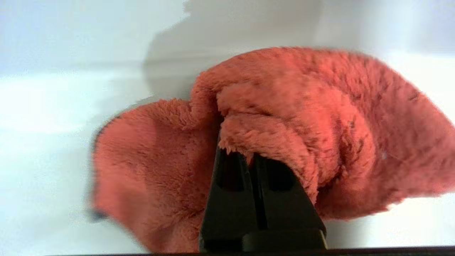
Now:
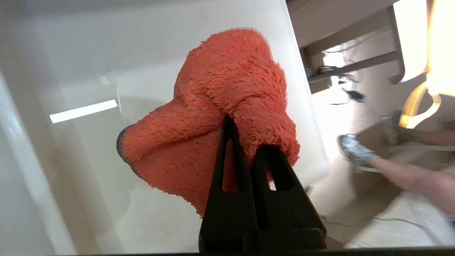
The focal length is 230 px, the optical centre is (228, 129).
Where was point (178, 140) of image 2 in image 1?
moved
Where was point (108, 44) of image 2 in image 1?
out of view
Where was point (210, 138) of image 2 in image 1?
moved
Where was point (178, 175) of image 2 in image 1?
moved
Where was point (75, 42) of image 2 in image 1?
out of view
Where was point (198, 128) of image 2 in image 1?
moved
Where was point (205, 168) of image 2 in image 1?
moved
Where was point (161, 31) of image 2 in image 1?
out of view
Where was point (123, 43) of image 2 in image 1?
out of view
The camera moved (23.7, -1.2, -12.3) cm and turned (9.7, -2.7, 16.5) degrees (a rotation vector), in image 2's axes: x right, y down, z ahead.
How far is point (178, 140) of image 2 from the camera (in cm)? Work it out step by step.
In image 1: it moved, so can't triangulate
Depth ≈ 12.7 cm
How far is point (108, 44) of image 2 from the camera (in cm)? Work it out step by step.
In image 1: out of view, so can't triangulate
Depth ≈ 28.0 cm
